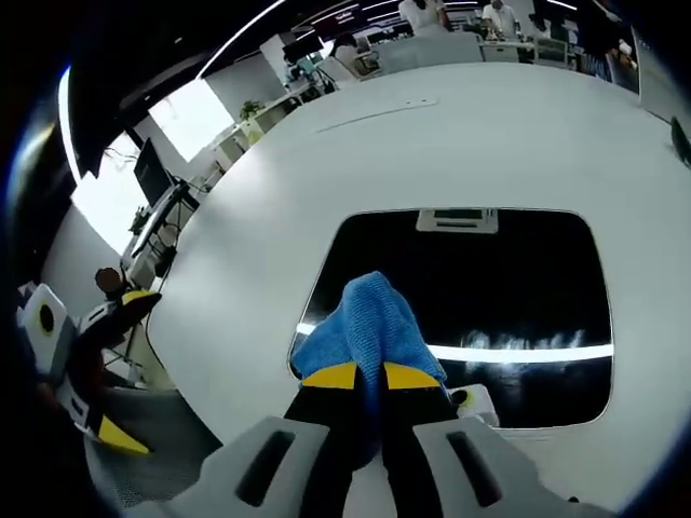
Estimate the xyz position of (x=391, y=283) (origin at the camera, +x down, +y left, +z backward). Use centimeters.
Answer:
(1.5, -2.6, -16.7)

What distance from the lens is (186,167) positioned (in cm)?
311.4

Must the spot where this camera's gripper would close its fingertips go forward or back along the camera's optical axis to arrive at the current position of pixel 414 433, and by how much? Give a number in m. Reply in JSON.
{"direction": "back", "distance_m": 0.070}

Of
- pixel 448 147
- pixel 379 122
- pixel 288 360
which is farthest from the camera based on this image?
pixel 379 122

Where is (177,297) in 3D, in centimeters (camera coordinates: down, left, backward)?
(6.7, 34.8, -33.7)

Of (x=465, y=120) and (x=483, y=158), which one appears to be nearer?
(x=483, y=158)

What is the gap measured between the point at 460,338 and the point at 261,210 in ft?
1.125

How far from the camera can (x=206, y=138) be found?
3.285 meters

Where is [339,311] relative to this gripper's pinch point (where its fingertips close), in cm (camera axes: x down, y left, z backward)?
(-2.7, 2.1, -0.1)

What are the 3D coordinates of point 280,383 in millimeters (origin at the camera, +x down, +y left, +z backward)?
(99, 63, -160)

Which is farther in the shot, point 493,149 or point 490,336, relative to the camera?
point 493,149

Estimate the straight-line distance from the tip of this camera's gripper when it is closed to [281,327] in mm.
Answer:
103

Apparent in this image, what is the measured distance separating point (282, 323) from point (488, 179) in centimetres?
24.5

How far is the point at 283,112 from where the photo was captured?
292.9cm

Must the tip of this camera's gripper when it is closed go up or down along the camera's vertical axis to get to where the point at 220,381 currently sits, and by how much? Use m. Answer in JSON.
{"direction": "down", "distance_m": 0.069}

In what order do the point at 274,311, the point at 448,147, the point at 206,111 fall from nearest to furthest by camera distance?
the point at 274,311 → the point at 448,147 → the point at 206,111

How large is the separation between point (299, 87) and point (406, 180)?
399.7cm

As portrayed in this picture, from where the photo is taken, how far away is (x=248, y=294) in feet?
0.782

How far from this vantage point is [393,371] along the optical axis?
96 mm

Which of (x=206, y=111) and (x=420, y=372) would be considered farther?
(x=206, y=111)

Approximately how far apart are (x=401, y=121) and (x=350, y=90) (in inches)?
26.39

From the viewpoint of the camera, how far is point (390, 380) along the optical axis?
0.090m

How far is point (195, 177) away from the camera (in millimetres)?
3164

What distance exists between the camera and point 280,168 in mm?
439

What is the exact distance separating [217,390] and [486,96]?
2.147ft

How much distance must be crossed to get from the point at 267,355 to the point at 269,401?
4.3cm

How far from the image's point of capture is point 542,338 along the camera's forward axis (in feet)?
0.318
